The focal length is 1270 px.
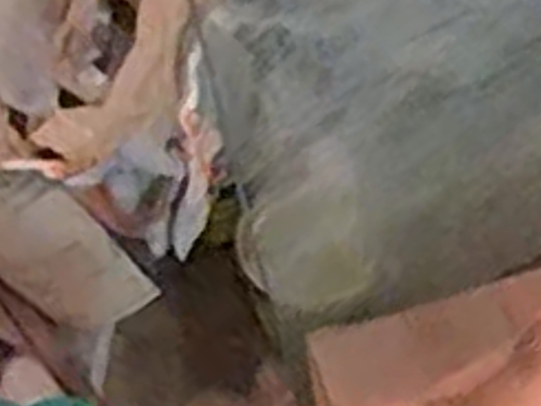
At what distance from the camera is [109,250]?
60.12 inches

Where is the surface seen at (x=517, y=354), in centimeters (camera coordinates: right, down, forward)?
(5.9, 3.6, 30.0)

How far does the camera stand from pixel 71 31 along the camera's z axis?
1.283 meters

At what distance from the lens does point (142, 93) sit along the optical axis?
1.229 meters

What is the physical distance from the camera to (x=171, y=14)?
1239 millimetres

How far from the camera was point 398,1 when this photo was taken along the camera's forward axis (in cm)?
167.0

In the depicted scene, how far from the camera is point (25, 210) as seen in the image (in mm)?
1461

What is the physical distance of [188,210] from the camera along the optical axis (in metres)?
1.308

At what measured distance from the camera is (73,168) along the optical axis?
1227 mm

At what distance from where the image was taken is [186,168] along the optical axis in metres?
1.290

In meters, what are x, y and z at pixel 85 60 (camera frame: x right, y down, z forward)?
(-0.182, -0.143, 1.305)

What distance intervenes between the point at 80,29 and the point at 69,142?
0.452ft

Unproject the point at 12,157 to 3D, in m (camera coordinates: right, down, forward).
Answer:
(-0.239, -0.043, 1.243)

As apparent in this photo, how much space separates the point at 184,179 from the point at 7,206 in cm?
25.4
